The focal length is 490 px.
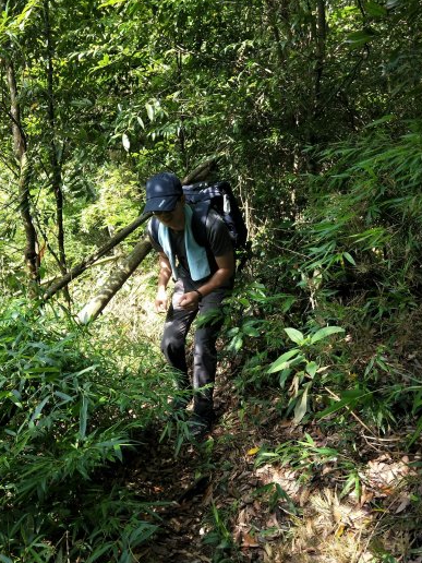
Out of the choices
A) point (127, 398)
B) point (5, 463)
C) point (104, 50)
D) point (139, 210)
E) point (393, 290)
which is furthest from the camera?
point (139, 210)

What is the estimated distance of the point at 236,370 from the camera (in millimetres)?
4013

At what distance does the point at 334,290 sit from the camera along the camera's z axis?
3.33 m

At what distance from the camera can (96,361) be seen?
9.08 feet

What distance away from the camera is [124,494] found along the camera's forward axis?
8.28 ft

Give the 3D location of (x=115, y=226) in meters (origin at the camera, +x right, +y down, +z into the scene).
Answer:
(-1.44, -0.82, 7.29)

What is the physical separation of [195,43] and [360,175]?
2.33 metres

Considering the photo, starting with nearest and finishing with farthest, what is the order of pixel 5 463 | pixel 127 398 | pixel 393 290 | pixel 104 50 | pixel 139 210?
pixel 5 463 → pixel 127 398 → pixel 393 290 → pixel 104 50 → pixel 139 210

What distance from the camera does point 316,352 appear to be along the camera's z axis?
289 centimetres

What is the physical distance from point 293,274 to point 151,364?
1227 millimetres

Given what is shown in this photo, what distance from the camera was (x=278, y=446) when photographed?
2.89m

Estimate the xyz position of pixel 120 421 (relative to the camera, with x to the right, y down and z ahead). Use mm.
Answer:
(-481, 745, 2550)

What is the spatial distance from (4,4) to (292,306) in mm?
3440

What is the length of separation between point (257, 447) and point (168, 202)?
1.68 meters

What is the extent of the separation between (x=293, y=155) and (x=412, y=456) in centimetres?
269

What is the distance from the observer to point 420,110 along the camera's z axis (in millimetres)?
3399

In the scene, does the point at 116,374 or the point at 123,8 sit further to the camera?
the point at 123,8

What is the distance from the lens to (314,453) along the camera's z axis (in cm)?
279

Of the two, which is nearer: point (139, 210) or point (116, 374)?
point (116, 374)

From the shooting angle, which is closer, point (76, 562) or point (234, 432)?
point (76, 562)

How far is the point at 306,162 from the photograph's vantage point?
4.03 metres

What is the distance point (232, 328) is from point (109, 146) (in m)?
1.89

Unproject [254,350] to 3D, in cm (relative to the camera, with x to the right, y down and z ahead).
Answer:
(35, 55, 387)
